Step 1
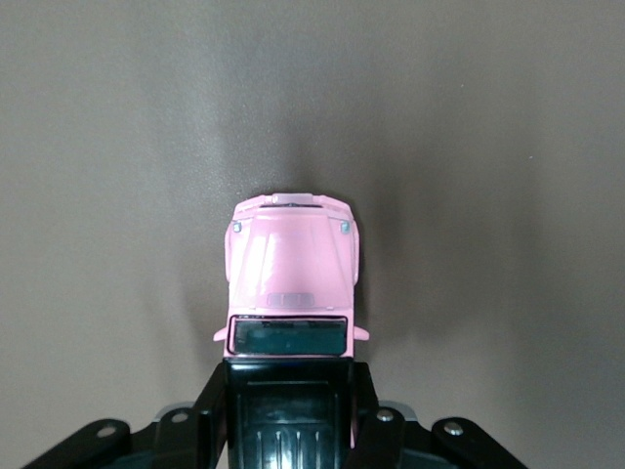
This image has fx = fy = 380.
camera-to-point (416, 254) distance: 16.2 cm
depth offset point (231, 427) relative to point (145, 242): -3.7 cm
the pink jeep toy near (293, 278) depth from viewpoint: 13.1 cm
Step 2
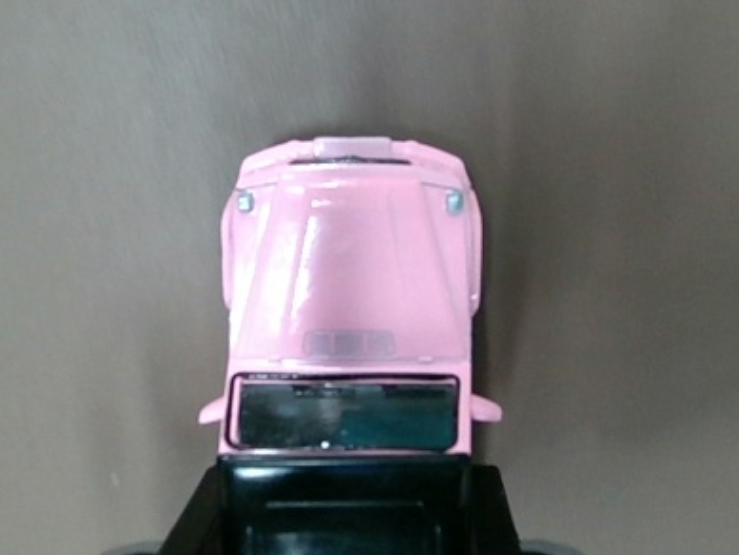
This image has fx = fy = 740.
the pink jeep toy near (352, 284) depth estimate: 13.3 cm
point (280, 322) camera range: 13.3 cm
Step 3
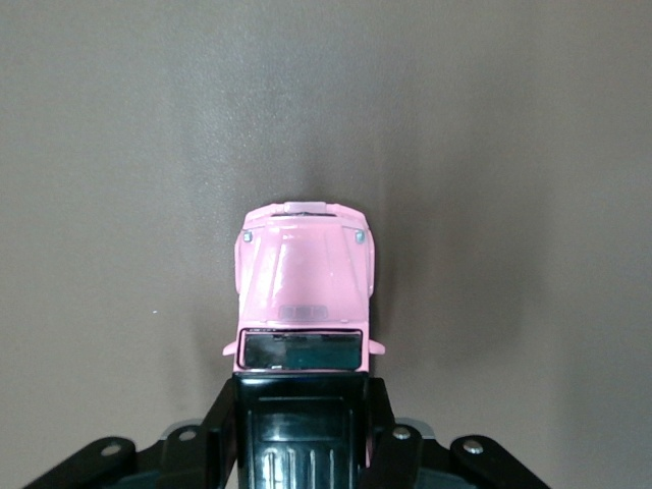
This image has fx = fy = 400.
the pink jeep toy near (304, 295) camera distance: 13.2 cm
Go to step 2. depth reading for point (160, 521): 18.3 cm
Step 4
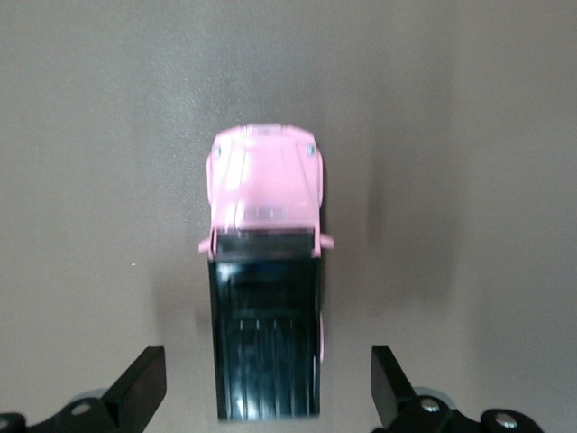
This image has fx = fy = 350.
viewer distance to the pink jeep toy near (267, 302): 14.7 cm
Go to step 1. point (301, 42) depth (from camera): 14.7 cm
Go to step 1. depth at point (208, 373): 17.2 cm
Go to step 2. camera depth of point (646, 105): 15.5 cm
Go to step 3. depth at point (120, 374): 17.1 cm
